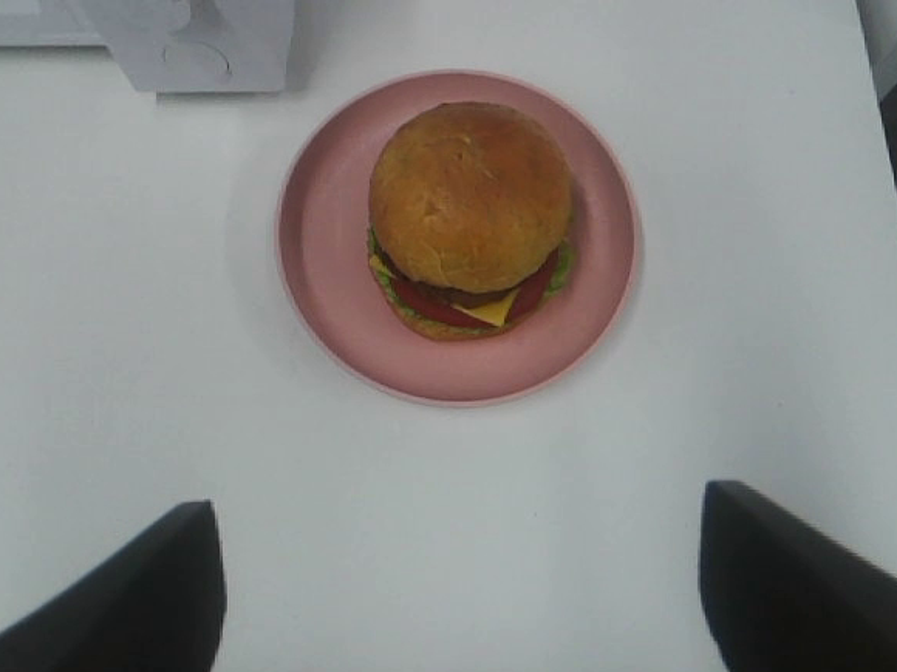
Input: Measure the sideways offset of the pink plate near (327, 294) from the jaws.
Output: Left: 68 mm
Input: How deep is the pink plate near (327, 294) relative to the fingertips, in the gripper's pointing direction?
Output: ~331 mm
